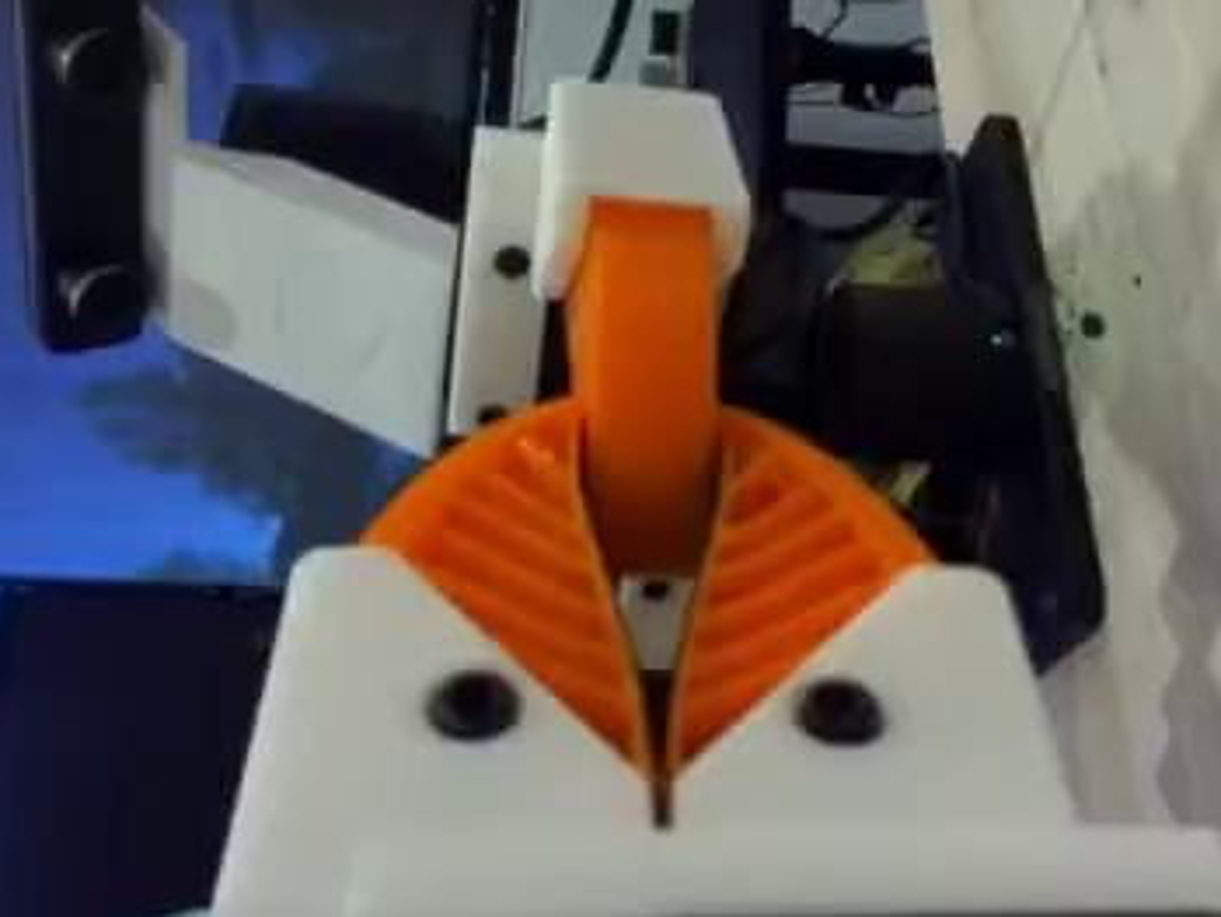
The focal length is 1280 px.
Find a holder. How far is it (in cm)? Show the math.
Pixel: (629, 148)
Endpoints: (538, 190), (744, 190)
Apparent span = 744 - 538 = 206 px
Actual span ≈ 3.3 cm
Distance from the camera = focal length × actual span / apparent span = 1280 × 3.3 / 206 = 20.5 cm
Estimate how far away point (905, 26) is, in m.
2.710
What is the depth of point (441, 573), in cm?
16.5
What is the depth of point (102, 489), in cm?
243.5
